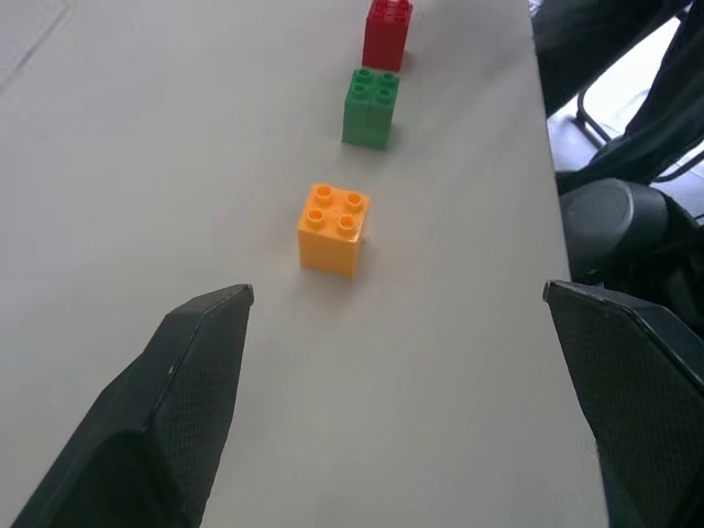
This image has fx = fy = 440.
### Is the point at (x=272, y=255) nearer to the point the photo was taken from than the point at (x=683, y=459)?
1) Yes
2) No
2) No

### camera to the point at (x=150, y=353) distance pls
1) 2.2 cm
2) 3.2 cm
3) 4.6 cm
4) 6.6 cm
4) 6.6 cm

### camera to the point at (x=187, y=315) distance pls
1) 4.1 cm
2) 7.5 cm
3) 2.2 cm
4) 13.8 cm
2) 7.5 cm

